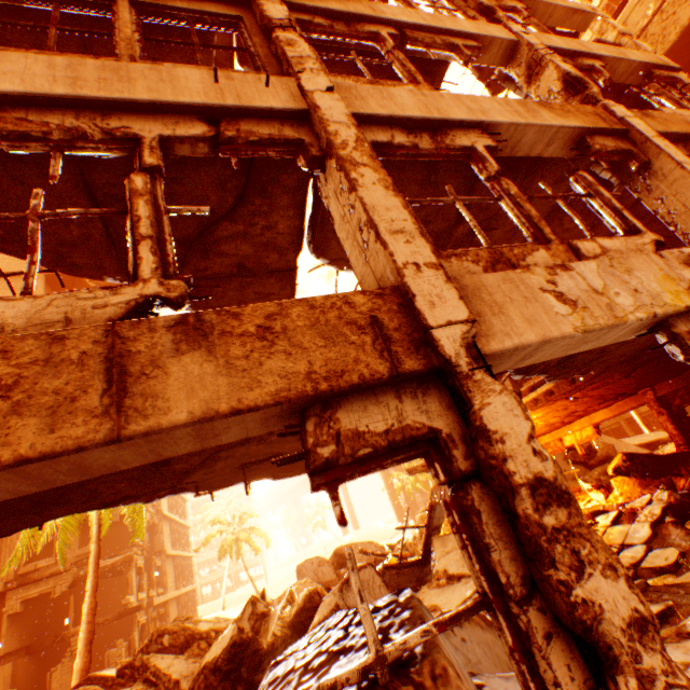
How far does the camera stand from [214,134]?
3.13 metres

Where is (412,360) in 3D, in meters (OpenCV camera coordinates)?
(0.42, 0.10, 2.16)

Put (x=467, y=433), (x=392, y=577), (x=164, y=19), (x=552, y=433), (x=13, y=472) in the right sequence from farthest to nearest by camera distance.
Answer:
(x=552, y=433) → (x=392, y=577) → (x=164, y=19) → (x=467, y=433) → (x=13, y=472)

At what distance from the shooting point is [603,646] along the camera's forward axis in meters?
1.54

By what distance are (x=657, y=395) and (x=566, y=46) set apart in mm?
9098

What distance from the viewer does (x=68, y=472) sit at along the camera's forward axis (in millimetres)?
1692

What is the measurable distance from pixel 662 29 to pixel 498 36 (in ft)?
52.7

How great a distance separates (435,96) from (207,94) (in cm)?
279

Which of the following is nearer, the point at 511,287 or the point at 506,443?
the point at 506,443

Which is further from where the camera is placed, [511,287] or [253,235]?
[253,235]

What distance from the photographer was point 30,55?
9.84 feet

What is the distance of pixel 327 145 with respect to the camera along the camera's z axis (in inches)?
127

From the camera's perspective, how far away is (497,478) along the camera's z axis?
1.86 m

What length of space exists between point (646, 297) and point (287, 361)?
322 cm

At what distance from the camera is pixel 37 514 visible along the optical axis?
3.11 m

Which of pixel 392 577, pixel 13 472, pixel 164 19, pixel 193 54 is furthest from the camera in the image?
pixel 392 577

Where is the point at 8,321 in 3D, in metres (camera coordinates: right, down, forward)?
(-1.80, -0.12, 1.84)

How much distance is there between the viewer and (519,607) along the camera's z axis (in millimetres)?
1667

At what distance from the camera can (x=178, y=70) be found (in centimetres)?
338

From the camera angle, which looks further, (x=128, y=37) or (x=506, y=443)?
(x=128, y=37)

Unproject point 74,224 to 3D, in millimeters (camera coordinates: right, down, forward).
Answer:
(-3183, -1417, 4066)

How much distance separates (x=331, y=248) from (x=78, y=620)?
32505 millimetres

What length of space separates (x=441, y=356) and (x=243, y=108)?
3.04m
